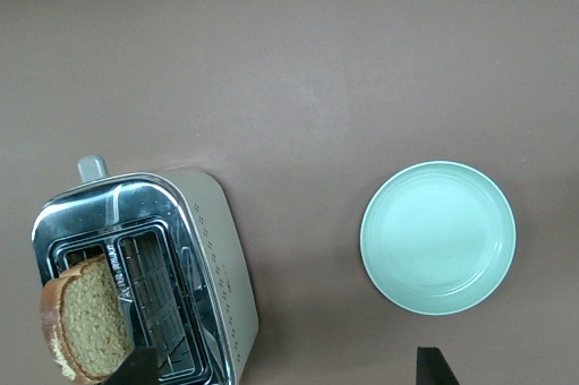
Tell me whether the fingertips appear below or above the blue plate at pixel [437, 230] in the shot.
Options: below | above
below
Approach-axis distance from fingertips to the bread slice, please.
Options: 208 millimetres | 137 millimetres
208 millimetres
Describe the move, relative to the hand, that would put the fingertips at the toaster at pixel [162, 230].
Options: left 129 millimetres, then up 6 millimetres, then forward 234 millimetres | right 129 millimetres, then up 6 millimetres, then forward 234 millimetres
left 129 millimetres, then up 6 millimetres, then forward 234 millimetres
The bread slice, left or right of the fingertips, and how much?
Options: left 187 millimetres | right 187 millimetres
left 187 millimetres
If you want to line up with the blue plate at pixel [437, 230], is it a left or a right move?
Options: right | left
right
